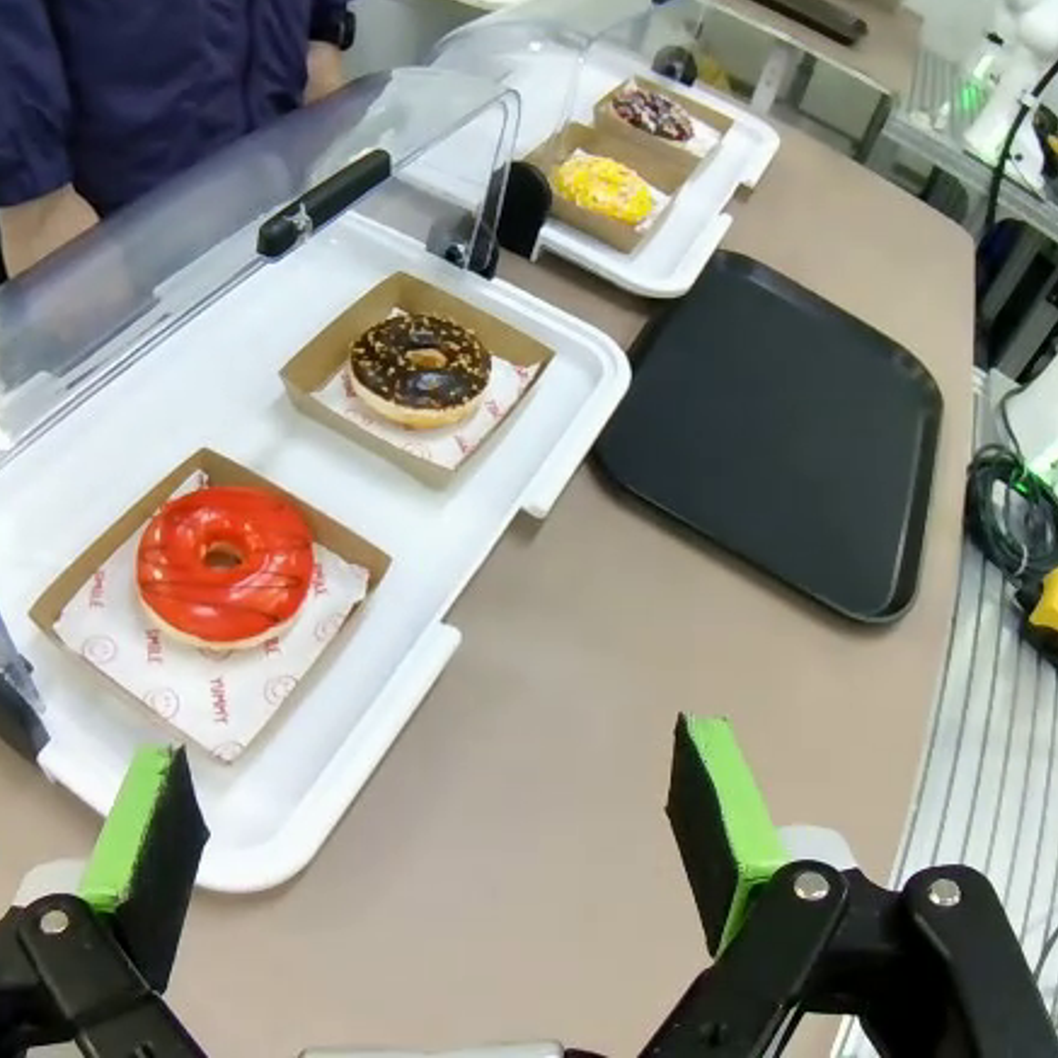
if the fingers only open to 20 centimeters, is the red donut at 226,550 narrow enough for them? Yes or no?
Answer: Yes
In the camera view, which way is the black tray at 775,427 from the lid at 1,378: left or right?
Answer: Right
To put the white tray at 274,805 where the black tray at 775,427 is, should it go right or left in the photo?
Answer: Right
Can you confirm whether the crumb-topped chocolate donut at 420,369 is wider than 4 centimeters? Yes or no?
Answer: Yes
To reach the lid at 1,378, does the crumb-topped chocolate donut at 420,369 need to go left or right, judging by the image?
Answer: Left
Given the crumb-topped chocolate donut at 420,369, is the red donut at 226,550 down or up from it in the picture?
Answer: Down
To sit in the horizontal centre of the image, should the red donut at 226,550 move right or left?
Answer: Right
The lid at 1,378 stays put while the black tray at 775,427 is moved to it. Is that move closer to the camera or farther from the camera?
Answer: Closer
